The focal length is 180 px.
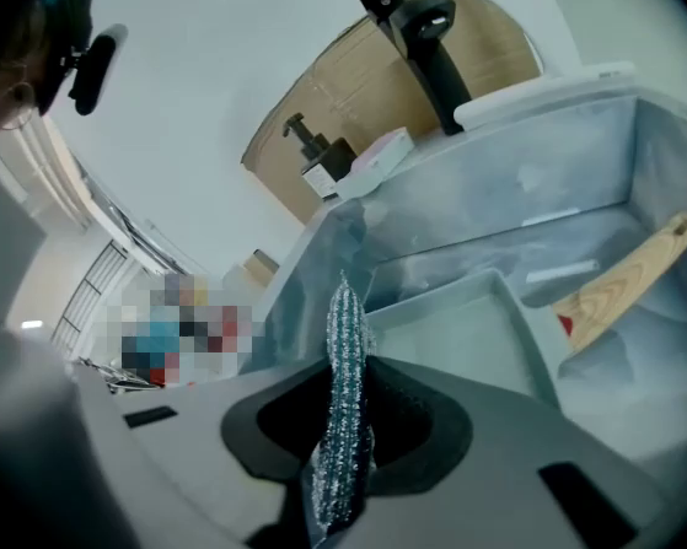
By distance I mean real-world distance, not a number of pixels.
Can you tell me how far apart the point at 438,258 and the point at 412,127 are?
0.215 m

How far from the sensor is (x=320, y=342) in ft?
0.709

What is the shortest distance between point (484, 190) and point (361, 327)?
19.8 cm

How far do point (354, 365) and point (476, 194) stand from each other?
0.700 feet

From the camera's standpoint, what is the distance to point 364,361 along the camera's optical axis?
3.75 inches

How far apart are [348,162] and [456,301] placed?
9.56 inches

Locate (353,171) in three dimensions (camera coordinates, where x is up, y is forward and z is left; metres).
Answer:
(0.126, 0.208, -0.011)

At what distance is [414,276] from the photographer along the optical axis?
0.257 metres

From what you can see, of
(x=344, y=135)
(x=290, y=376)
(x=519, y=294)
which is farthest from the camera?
(x=344, y=135)

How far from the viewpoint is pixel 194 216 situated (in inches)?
29.43

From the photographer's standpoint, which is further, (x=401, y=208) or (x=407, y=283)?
(x=407, y=283)

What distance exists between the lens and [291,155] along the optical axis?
358 millimetres

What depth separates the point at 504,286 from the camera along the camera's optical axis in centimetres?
13.2

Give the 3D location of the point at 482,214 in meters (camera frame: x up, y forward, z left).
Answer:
(0.073, 0.184, -0.167)

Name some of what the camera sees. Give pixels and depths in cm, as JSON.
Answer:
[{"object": "scrubber", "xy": [342, 364], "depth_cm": 9.3}, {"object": "pan", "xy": [467, 335], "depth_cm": 15.5}]

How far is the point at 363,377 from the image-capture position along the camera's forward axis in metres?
0.091

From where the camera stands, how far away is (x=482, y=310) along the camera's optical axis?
0.158m

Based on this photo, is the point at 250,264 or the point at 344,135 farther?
the point at 250,264
